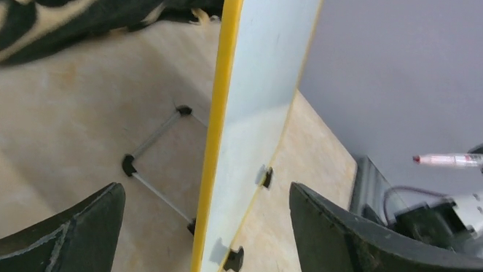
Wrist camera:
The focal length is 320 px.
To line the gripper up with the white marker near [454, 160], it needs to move 7.6 inches to the right.
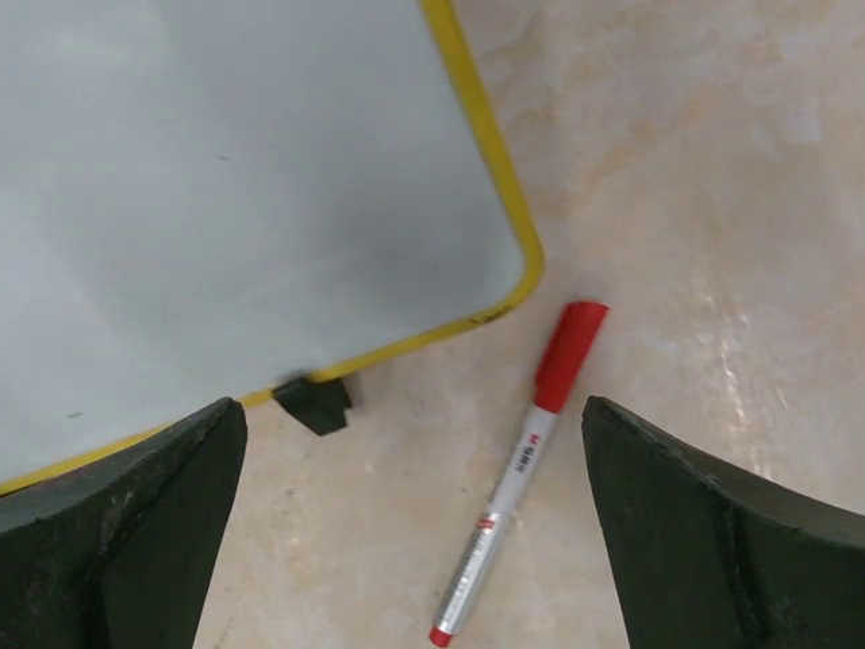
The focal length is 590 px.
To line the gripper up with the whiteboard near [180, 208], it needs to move 2.3 inches to the left.
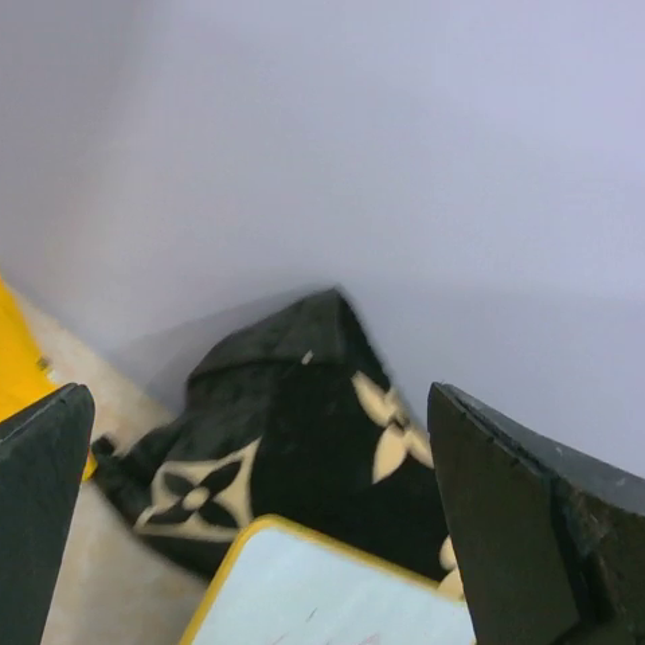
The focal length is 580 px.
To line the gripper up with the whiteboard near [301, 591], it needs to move 1.3 inches to the right.
